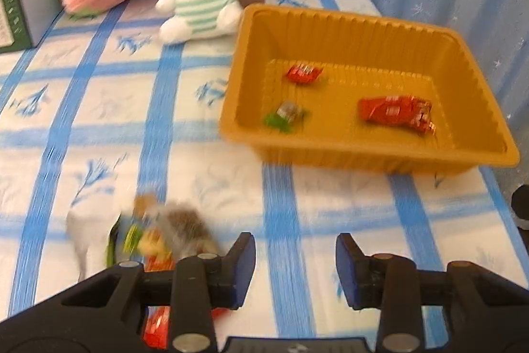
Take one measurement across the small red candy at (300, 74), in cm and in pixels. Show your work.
Actual size: about 3.7 cm
Endpoints: (287, 72), (318, 77)
Apparent size = sqrt((318 - 287)^2 + (77 - 72)^2) = 31 px
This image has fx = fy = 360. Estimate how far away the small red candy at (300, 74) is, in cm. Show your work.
Depth = focal length * actual size / apparent size = 360 * 3.7 / 31 = 43.0 cm
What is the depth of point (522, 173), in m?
1.10
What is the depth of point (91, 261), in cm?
23.7
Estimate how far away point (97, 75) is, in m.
0.39
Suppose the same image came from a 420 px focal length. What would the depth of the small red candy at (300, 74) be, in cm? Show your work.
Depth = focal length * actual size / apparent size = 420 * 3.7 / 31 = 50.1 cm
